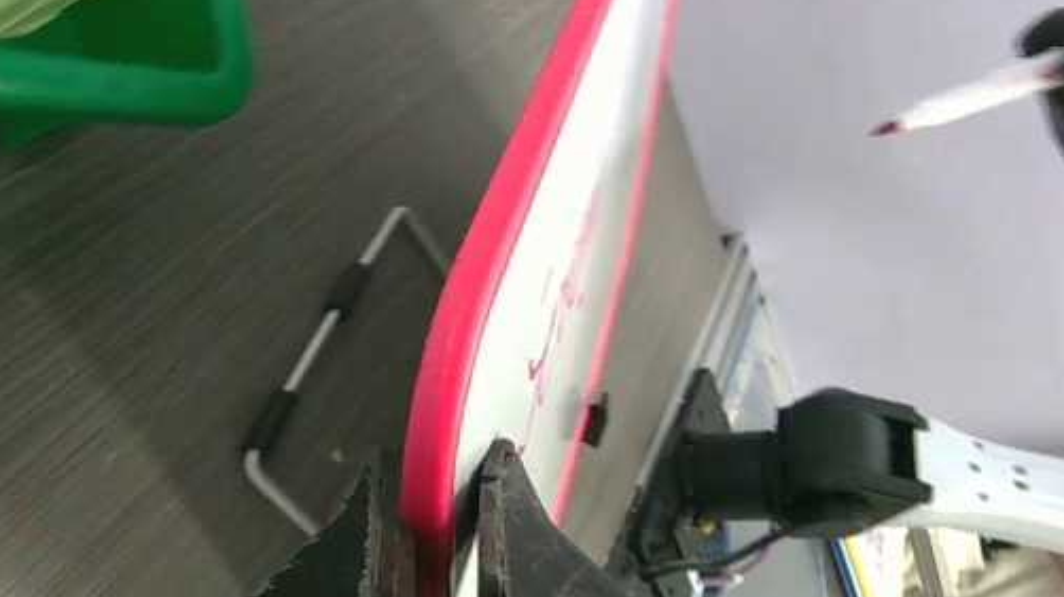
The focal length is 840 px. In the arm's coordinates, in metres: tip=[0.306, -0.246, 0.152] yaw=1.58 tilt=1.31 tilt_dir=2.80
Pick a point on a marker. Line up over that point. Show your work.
Marker: pixel (1033, 75)
Going straight down, the gripper lands at: (56, 508)
Error right in the image ≈ 0.148 m
Error up in the image ≈ 0.118 m
Image right, in the arm's axes = (cos(yaw), sin(yaw)) = (cos(1.58), sin(1.58)) = (-0.009, 1.000)
Image up, in the arm's axes = (-sin(yaw), cos(yaw)) = (-1.000, -0.009)
Move = error right × image right + error up × image up = 0.148 × (-0.009, 1.000) + 0.118 × (-1.000, -0.009) = (-0.119, 0.147) m
New position = tip + move = (0.306, -0.246) + (-0.119, 0.147) = (0.187, -0.099) m
Length of the move = √((-0.119)² + 0.147²) = 0.189 m
Lined up already (within 0.02 m)? 0.189 ≥ 0.02, so no
